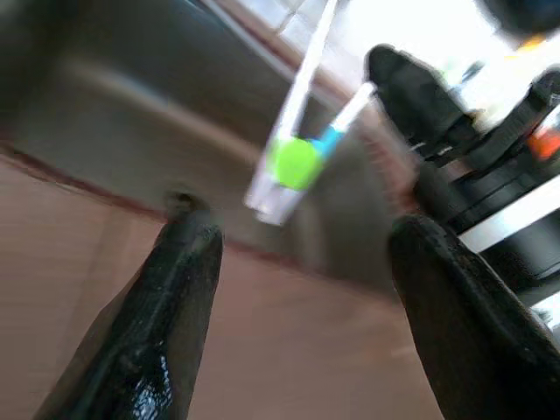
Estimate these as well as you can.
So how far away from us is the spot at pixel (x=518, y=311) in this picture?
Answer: 61 mm.
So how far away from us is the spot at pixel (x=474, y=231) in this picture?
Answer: 147 mm.
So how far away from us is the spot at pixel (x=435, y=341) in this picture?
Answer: 74 mm.
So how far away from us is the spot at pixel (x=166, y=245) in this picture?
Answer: 76 mm.
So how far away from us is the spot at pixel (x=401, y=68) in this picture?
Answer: 176 mm.
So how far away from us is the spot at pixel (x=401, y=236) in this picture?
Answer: 94 mm.
